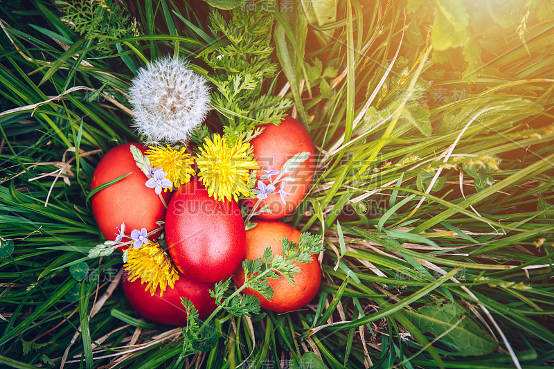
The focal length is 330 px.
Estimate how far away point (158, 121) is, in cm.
18.3
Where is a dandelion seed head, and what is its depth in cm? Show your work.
Position in the image: (168, 100)
Edges: (164, 140), (173, 57)
Apparent span = √((173 - 164)² + (140 - 57)²) = 83 px
Actual span ≈ 4.6 cm
Distance from the camera = focal length · actual span / apparent span = 330 · 4.6 / 83 = 18.3 cm
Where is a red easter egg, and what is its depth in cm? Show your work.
Position in the image: (204, 234)
Edges: (185, 184), (221, 280)
Apparent span = √((221 - 185)² + (280 - 184)²) = 103 px
Actual span ≈ 5.6 cm
Distance from the camera = focal length · actual span / apparent span = 330 · 5.6 / 103 = 17.9 cm
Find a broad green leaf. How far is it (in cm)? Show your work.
Position in the image: (291, 51)
Edges: (287, 11), (304, 123)
Apparent span = √((304 - 287)² + (123 - 11)²) = 113 px
Actual span ≈ 6.1 cm
Distance from the camera = focal length · actual span / apparent span = 330 · 6.1 / 113 = 17.8 cm
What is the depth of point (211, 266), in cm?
17.8
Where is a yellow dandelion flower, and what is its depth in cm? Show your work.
Position in the image: (226, 167)
Edges: (216, 133), (235, 200)
Apparent span = √((235 - 216)² + (200 - 133)²) = 70 px
Actual span ≈ 3.6 cm
Distance from the camera = focal length · actual span / apparent span = 330 · 3.6 / 70 = 17.0 cm
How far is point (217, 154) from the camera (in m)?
0.17
